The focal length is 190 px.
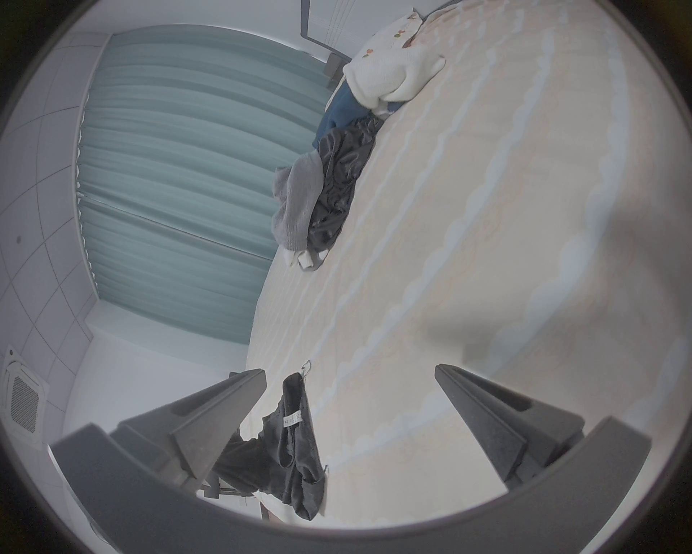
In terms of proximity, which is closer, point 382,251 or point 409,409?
point 409,409

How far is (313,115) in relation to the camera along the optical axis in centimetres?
109.3

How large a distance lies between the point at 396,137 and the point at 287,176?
21.3cm

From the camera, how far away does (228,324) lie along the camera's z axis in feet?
7.169

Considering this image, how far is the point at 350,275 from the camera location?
248mm

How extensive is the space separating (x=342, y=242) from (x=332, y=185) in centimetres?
12.2

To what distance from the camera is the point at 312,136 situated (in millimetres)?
1178

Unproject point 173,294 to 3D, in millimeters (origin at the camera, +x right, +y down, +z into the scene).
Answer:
(-2042, 200, 1719)

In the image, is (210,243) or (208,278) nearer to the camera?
(210,243)

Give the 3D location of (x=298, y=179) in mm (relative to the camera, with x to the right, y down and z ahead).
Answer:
(-83, -172, 299)

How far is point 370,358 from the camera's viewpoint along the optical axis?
16.7 centimetres

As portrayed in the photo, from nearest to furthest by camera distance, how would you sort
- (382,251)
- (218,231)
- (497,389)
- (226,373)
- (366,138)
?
(497,389), (382,251), (366,138), (218,231), (226,373)

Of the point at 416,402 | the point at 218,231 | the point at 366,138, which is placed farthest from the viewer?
the point at 218,231

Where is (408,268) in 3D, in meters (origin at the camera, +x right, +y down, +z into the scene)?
(0.055, -0.008, 0.160)

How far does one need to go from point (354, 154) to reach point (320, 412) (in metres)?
0.415

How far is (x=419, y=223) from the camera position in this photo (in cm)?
16.1

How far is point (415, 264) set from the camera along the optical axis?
15.3cm

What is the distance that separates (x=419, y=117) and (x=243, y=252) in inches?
71.46

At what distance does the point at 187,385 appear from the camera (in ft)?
5.607

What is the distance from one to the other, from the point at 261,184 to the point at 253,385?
63.31 inches

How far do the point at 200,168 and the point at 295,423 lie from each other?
1743 millimetres

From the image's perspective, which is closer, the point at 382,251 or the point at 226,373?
the point at 382,251

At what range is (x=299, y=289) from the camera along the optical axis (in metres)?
0.445
